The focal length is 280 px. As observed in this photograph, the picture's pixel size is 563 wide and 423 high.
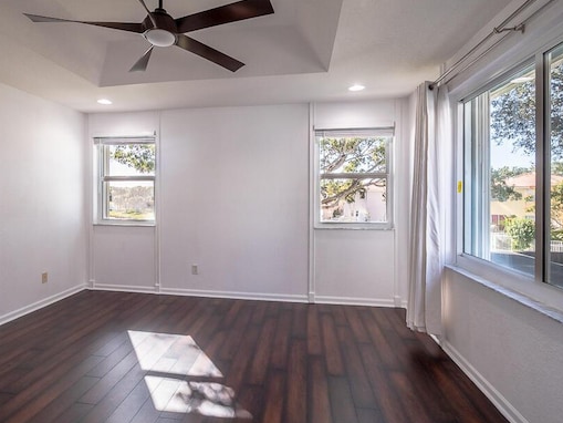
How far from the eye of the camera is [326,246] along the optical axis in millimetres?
3434

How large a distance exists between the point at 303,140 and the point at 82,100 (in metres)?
2.63

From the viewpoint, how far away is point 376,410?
1.77m

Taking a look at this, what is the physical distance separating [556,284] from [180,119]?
3.62 m

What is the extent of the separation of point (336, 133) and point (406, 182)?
963 mm

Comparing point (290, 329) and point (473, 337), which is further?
point (290, 329)

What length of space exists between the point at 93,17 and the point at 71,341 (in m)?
2.70

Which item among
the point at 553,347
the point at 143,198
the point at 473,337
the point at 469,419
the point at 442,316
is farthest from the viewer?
the point at 143,198

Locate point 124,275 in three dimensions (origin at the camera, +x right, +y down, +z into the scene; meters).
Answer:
(-2.12, 0.85, 3.62)

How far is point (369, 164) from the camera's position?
345 centimetres

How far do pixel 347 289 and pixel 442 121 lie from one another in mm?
2021

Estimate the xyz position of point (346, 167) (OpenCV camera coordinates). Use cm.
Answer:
(76, -53, 347)

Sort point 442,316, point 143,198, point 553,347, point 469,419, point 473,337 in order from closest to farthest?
point 553,347 < point 469,419 < point 473,337 < point 442,316 < point 143,198

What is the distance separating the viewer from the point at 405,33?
1.94 metres

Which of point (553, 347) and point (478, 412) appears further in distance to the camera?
point (478, 412)

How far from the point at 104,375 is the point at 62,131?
2.93 meters

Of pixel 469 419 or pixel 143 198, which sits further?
pixel 143 198

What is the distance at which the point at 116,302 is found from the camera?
3213 millimetres

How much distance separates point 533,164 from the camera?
172 centimetres

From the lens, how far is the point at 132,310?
9.87ft

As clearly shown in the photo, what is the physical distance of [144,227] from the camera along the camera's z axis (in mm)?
3585

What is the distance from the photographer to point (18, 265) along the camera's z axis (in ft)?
9.04

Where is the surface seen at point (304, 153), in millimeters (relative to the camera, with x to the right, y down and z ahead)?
(259, -698, 3389)
